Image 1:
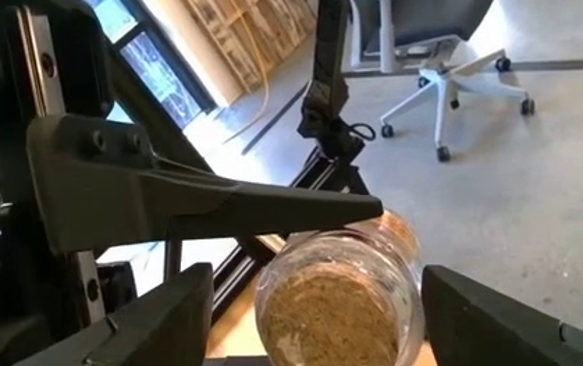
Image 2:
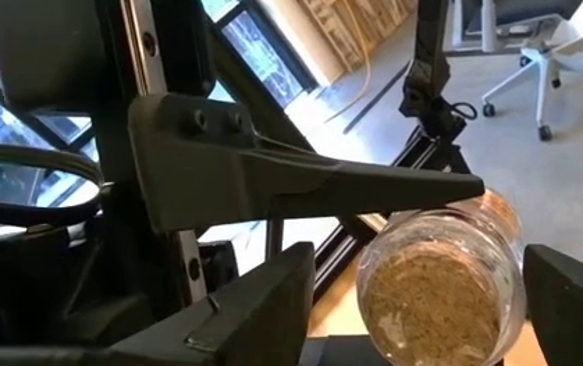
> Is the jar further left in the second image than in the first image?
no
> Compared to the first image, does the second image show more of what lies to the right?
no
